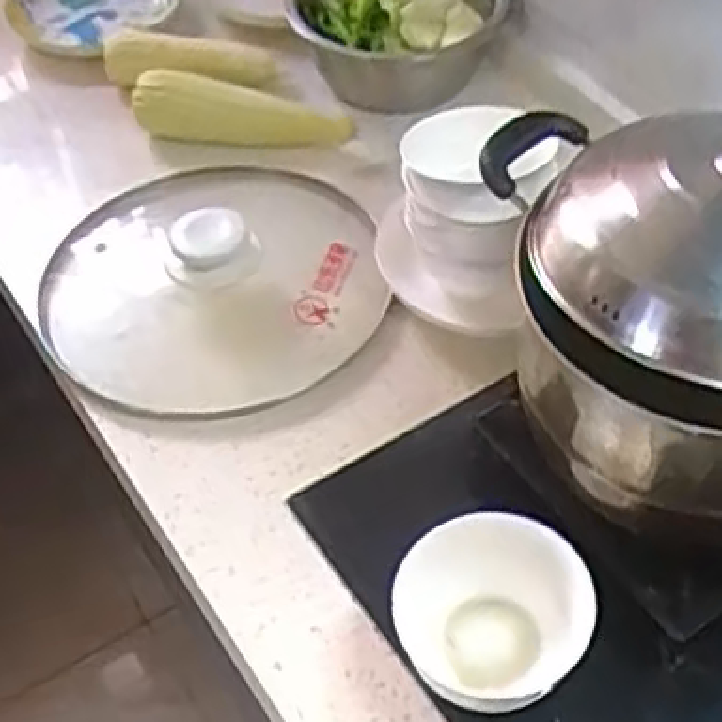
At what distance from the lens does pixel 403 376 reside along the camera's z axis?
90.6 centimetres

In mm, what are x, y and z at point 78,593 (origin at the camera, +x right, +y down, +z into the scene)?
(-439, 363, 1703)

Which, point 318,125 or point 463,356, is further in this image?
point 318,125

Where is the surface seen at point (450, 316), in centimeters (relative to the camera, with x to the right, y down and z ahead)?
(8.4, -4.1, 99.2)

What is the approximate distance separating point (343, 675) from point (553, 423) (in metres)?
0.226

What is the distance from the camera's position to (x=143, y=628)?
165.7 cm

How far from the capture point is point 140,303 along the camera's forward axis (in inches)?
40.53

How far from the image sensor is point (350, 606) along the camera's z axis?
2.529 ft

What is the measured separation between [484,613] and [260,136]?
643 millimetres

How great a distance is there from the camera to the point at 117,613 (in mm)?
1675

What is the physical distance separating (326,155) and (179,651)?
0.856 m

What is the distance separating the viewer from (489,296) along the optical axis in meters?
0.955

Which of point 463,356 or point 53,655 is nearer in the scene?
point 463,356

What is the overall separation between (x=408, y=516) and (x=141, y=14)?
86.0 cm

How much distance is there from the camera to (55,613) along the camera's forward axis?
5.592 ft

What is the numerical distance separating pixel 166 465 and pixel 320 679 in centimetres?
22.9

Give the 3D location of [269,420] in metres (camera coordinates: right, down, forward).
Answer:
(-0.074, 0.049, 0.884)

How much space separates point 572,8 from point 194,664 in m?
1.081

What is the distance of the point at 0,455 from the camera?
1.748m

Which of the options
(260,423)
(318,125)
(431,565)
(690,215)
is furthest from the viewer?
(318,125)

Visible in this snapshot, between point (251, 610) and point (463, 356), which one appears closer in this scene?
point (251, 610)

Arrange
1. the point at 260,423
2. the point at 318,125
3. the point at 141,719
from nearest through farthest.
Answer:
1. the point at 260,423
2. the point at 318,125
3. the point at 141,719

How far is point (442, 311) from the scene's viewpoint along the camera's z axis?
99.6 cm
